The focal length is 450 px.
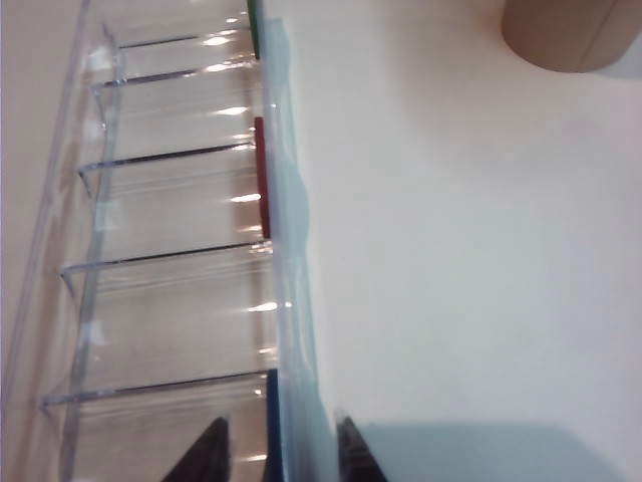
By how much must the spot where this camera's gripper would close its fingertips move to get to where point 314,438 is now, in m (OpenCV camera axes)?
(0.005, 0.020, 0.037)

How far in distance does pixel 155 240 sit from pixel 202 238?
0.67 inches

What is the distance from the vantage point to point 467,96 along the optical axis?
0.620 feet

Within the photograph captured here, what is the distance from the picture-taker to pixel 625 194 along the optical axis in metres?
0.162

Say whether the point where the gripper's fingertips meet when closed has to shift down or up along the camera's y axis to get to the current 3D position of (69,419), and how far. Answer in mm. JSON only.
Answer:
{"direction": "down", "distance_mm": 18}

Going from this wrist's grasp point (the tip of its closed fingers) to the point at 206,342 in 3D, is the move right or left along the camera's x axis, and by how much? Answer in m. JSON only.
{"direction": "left", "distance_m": 0.030}

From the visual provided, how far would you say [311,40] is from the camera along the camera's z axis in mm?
212

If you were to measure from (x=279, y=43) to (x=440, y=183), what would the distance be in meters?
0.104

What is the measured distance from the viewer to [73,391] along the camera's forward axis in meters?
0.145

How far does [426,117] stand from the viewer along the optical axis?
7.30 inches

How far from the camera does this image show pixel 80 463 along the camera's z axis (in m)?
0.135

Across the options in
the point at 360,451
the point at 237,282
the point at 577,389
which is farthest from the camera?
the point at 237,282

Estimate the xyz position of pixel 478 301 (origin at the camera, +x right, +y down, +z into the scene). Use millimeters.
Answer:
(49, 20, 148)

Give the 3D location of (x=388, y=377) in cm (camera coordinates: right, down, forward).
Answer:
(1.9, 4.2, 13.9)

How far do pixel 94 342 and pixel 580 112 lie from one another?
19.7cm

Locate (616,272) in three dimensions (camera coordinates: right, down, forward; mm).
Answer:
(94, 11, 149)

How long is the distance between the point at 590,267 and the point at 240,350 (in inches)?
4.61

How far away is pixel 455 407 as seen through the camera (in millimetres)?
134

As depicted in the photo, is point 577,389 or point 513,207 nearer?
point 577,389

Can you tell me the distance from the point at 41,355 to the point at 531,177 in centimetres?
18.1

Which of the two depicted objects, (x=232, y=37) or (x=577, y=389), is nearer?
(x=577, y=389)

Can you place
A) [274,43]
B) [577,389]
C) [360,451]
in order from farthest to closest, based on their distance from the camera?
1. [274,43]
2. [577,389]
3. [360,451]

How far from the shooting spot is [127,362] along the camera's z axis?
147 millimetres

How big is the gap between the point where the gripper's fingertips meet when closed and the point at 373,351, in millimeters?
53

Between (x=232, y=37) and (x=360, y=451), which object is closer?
(x=360, y=451)

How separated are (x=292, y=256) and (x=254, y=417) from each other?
0.174 ft

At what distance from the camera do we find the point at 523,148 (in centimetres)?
17.5
